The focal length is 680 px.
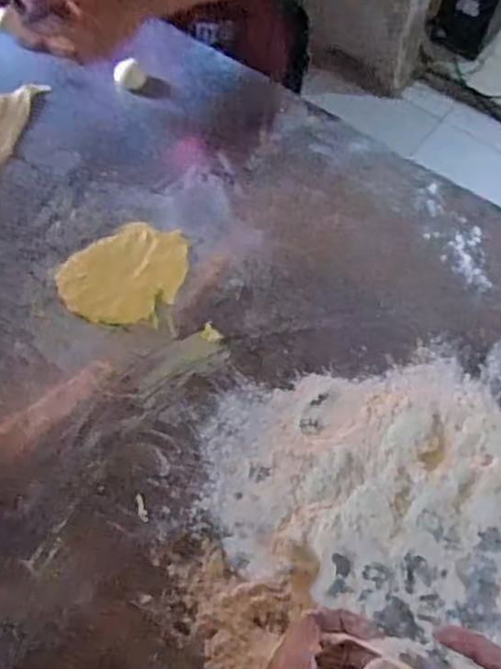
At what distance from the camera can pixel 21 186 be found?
71.4cm

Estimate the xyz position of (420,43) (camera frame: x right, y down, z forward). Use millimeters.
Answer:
(484, -825, 2028)

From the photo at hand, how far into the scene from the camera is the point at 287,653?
397 millimetres

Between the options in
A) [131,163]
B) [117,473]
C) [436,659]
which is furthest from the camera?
[131,163]

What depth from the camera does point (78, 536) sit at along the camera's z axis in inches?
21.44

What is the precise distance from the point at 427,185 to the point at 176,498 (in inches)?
16.61

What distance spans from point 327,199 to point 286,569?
1.248 ft

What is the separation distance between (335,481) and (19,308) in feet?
1.095

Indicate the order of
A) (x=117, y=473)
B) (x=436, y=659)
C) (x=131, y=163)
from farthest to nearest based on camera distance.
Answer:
(x=131, y=163) → (x=117, y=473) → (x=436, y=659)

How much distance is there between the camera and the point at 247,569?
53.3cm

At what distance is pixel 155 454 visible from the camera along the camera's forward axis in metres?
0.577

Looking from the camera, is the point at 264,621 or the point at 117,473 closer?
the point at 264,621

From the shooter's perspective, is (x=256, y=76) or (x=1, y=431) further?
(x=256, y=76)

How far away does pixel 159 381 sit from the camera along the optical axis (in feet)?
1.985

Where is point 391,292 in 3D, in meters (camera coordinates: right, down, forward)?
(0.138, -0.038, 0.672)

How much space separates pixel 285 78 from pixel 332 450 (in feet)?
2.082

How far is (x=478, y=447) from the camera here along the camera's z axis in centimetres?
57.6

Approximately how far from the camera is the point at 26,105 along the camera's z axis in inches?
29.95

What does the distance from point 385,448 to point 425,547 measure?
8.7 cm

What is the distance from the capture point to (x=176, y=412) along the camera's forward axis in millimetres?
593

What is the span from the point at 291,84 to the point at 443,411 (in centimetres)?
62.8

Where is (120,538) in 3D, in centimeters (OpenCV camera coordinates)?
(-10.8, 17.0, 54.3)

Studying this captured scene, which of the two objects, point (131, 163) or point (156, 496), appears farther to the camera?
point (131, 163)
